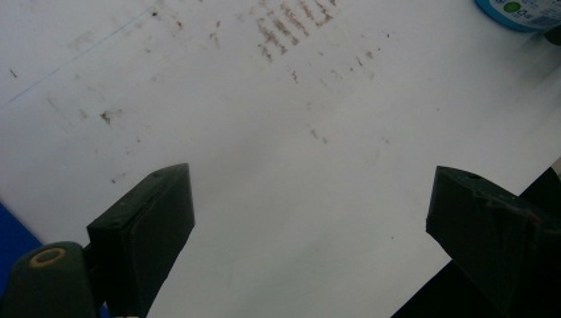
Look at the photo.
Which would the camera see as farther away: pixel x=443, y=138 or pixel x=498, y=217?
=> pixel x=443, y=138
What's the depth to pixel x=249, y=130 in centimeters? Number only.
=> 20.9
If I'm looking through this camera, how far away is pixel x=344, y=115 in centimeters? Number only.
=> 22.3
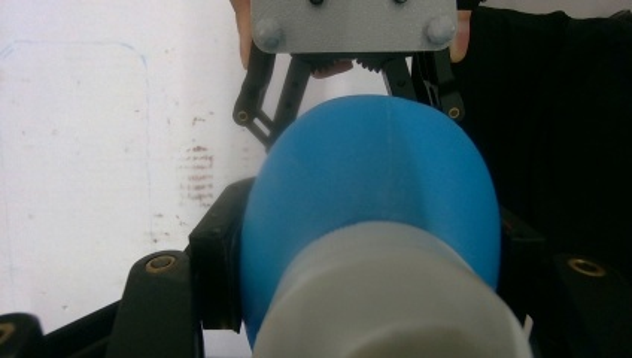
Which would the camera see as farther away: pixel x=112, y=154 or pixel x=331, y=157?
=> pixel x=112, y=154
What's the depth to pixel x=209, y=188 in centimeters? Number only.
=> 38.3
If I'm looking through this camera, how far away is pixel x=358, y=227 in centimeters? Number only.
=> 6.8
